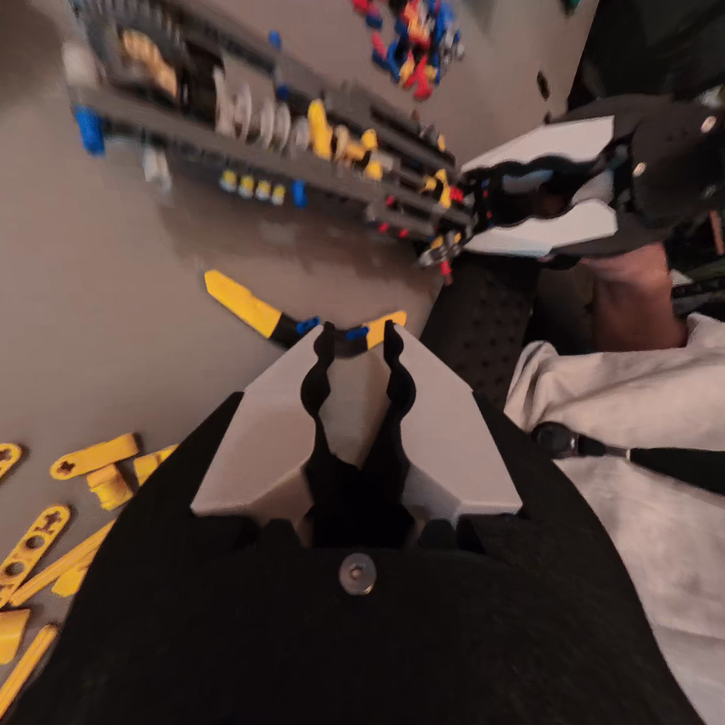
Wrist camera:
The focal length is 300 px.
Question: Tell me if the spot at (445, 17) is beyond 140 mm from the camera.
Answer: yes

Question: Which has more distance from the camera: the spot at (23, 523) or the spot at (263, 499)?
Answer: spot at (23, 523)

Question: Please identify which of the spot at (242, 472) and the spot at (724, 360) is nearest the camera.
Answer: spot at (242, 472)

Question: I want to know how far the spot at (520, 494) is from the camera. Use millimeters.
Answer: 66

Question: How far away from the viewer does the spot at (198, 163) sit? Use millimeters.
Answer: 145

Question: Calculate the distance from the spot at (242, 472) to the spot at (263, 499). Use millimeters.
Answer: 10

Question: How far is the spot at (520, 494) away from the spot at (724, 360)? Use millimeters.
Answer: 318

